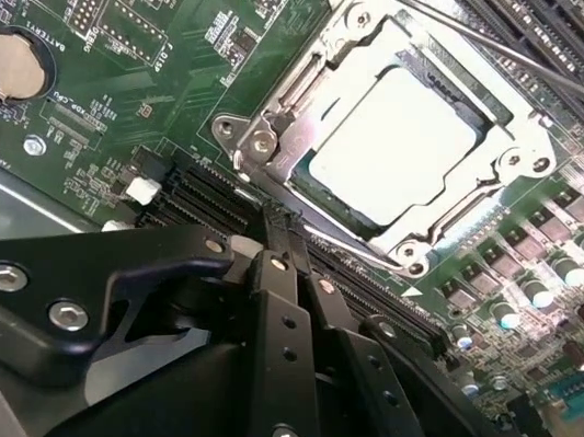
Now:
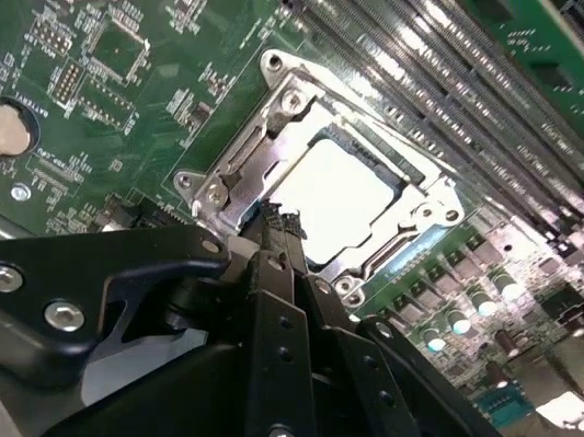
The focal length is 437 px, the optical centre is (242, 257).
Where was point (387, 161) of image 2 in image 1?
[471, 95]
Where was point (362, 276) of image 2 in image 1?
[428, 240]
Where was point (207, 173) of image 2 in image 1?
[252, 117]
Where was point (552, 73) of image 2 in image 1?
out of view
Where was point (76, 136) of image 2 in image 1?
[98, 74]
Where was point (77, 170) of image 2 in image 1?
[99, 117]
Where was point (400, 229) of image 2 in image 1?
[479, 182]
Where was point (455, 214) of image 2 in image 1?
[545, 162]
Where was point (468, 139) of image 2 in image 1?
[571, 66]
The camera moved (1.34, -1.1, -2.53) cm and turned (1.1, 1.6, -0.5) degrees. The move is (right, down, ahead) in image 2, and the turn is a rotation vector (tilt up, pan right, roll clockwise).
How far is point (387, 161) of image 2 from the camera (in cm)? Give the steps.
Match in image 1: (471, 95)
Lens distortion: small
Without the rotation = (471, 95) rotated by (-1.1, -1.6, 0.5) degrees = (456, 109)
Parallax in x = 456 - 387 = 69 px
Pixels from centre = 456 - 242 = 214 px
Depth = (focal length · move right - pixels from centre · move ahead) / parallax = (437 · 1.34 - 214 · (-2.53)) / 69 = (585.58 - (-541.42)) / 69 = 1127 / 69 = 16.3 cm
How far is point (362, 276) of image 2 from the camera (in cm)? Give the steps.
Match in image 1: (428, 240)
Lens distortion: small
Without the rotation = (428, 240) rotated by (-1.1, -1.6, 0.5) degrees = (414, 250)
Parallax in x = 414 - 362 = 52 px
Pixels from centre = 414 - 242 = 172 px
Depth = (focal length · move right - pixels from centre · move ahead) / parallax = (437 · 1.34 - 172 · (-2.53)) / 52 = (585.58 - (-435.16)) / 52 = 1020.74 / 52 = 19.6 cm
